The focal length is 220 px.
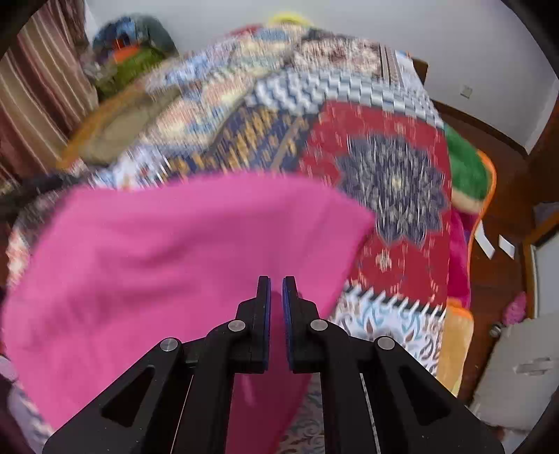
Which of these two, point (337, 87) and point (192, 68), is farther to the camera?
point (192, 68)

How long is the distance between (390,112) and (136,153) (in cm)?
33.4

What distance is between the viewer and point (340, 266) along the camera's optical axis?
14.6 centimetres

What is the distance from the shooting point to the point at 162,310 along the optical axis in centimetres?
14.2

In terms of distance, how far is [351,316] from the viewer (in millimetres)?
133

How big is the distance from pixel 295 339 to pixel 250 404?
8.5cm

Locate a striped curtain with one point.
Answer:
[35,104]

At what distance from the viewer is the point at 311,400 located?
0.111m

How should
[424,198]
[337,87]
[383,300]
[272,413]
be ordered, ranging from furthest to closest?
[337,87] > [424,198] > [383,300] > [272,413]

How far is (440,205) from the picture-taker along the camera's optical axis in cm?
16.0

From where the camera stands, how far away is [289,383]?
115mm

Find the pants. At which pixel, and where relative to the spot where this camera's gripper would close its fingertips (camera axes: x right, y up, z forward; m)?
(175, 262), offset (-0.078, 0.012, 0.027)

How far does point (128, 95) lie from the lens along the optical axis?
0.628 meters

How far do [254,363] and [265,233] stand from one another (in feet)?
0.336

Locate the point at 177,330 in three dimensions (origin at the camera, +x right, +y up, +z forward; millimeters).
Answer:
(-69, -71, 134)

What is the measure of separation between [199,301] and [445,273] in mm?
199

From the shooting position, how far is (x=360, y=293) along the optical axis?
0.141 m

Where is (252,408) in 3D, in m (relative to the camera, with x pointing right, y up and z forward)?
(-0.014, -0.117, 0.107)

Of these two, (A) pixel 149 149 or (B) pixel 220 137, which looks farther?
(A) pixel 149 149
